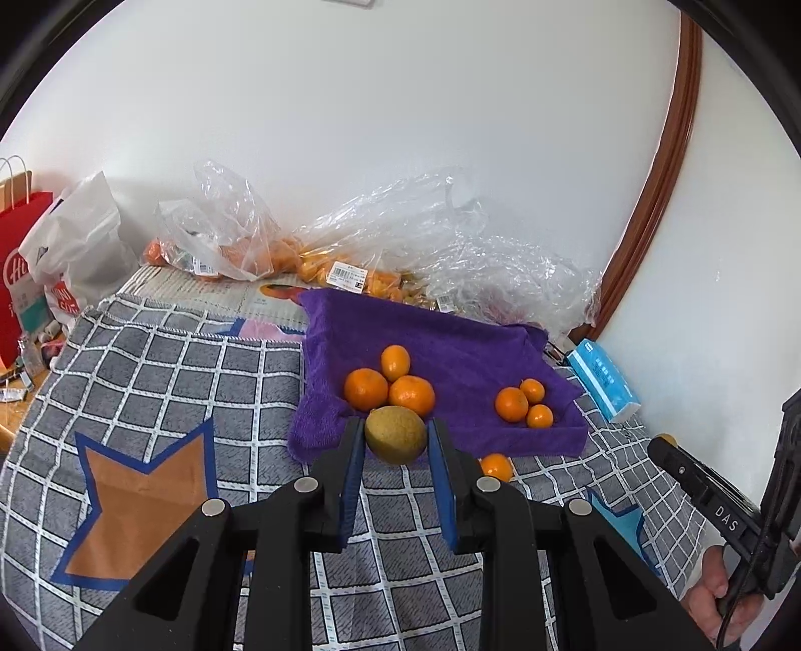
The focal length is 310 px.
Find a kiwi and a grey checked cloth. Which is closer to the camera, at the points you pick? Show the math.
Kiwi: at (396, 437), depth ≈ 11.0 cm
Grey checked cloth: at (131, 383), depth ≈ 20.0 cm
Compare the depths: 11.0 < 20.0
Closer: kiwi
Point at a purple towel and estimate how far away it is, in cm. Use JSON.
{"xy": [468, 360], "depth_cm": 41.1}
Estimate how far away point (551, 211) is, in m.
0.538
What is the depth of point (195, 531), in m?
0.054
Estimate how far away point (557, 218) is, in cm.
55.1
